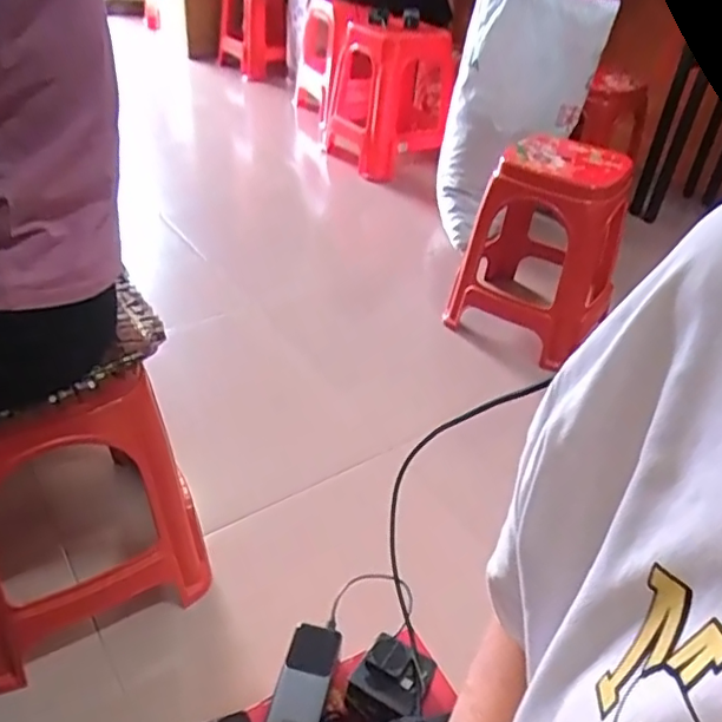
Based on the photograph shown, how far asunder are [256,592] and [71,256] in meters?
0.642

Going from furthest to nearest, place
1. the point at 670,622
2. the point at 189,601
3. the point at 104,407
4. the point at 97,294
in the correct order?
the point at 189,601 > the point at 104,407 > the point at 97,294 > the point at 670,622

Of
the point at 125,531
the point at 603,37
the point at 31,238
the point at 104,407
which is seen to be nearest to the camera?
the point at 31,238

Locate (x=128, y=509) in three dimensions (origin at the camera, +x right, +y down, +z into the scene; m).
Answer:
(-0.424, 0.269, 1.208)

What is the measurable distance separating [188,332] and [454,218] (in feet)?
3.093

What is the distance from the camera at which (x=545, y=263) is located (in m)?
1.884

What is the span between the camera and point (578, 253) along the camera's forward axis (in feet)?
4.867

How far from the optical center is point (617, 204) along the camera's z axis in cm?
147.2

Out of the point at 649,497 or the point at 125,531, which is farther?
the point at 125,531

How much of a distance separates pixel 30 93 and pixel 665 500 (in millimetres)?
576

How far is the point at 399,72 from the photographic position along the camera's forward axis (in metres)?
2.437

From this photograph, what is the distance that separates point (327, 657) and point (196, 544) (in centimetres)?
38.8

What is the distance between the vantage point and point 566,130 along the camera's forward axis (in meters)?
2.024

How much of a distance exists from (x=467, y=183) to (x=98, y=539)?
1.471m

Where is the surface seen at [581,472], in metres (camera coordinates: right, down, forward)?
(0.095, 0.048, 0.287)

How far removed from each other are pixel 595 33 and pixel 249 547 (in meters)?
1.684

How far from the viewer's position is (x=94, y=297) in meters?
0.682

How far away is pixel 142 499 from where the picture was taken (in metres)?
1.231

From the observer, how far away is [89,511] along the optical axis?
1.148 meters

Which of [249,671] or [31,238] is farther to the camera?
[249,671]

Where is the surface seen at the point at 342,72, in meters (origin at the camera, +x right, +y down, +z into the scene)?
(-0.074, -1.174, 2.702)

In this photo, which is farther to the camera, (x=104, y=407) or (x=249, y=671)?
(x=249, y=671)

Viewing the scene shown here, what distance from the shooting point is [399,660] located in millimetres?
703
